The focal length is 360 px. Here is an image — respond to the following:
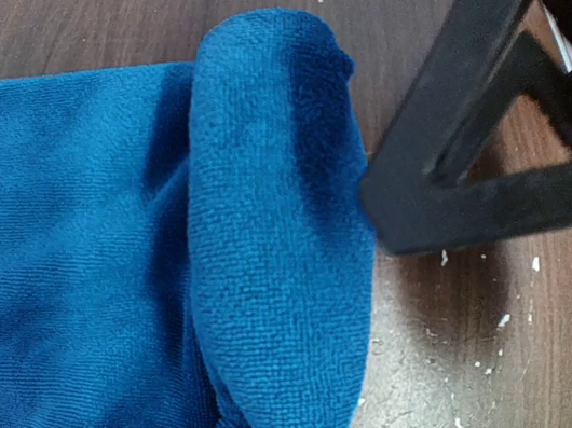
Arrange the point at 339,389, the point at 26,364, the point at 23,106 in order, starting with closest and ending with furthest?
the point at 339,389
the point at 26,364
the point at 23,106

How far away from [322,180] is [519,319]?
0.118 m

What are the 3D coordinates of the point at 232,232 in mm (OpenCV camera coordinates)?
(-11, 4, 74)

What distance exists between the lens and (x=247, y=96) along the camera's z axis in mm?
80

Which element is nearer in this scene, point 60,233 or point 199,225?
point 199,225

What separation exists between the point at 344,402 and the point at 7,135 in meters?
0.144

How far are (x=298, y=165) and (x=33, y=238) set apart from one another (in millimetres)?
92

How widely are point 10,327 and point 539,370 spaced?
0.699 feet

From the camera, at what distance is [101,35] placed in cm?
13.3

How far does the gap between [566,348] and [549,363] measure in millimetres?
14

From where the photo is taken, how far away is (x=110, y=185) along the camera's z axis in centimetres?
11.4

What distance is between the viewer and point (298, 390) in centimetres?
6.7

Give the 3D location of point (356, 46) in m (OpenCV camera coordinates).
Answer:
(0.031, -0.075, 0.149)

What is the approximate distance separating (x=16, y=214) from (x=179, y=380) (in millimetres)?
80

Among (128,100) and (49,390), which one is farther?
(128,100)

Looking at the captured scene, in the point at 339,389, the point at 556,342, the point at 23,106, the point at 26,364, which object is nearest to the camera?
the point at 339,389

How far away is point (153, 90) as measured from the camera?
123 millimetres

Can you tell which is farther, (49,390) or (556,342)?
(556,342)

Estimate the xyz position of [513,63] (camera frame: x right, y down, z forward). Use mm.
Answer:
(74, -51, 97)

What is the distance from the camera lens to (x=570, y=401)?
0.413 feet

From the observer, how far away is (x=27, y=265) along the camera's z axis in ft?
0.323

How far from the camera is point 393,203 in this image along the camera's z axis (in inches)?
2.38

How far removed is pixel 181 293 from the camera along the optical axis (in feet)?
0.364
